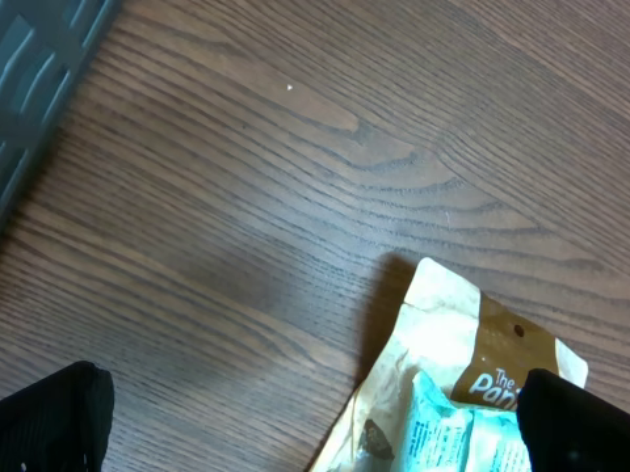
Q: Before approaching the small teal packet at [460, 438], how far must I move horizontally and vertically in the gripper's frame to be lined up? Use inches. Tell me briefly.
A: The gripper should go 3.0 in right and 4.4 in down.
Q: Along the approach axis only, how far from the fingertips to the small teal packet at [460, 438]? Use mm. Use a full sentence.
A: In the pointing direction, the distance still to close between the jaws and the small teal packet at [460, 438] is 76 mm.
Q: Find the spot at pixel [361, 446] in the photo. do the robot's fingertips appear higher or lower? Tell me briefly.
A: In the photo, the robot's fingertips appear higher than the spot at pixel [361, 446].
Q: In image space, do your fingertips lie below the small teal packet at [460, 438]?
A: No.
